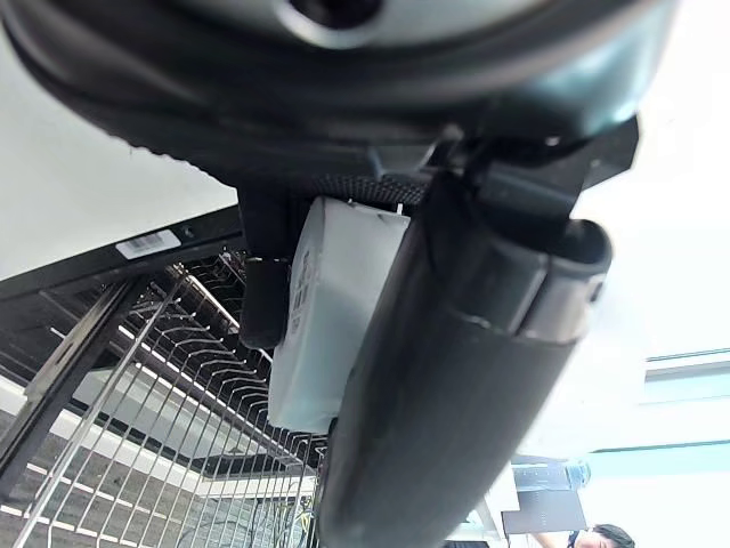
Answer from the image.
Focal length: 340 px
Relative to the camera, is the point at (366, 226) nearer than the point at (187, 208)? Answer: Yes.
Camera distance of the point at (330, 215)? Answer: About 98 millimetres.
Please determine whether the point at (204, 378) is closer to the camera than the point at (90, 280). Answer: No.
Guess how far the point at (307, 203) is from the lens. Answer: The camera is 113 millimetres from the point at (307, 203).
how far apart the point at (307, 203) and the point at (204, 378) Answer: The distance is about 422 millimetres.
66 millimetres — is the point at (318, 399) closer than that to the camera? Answer: No.
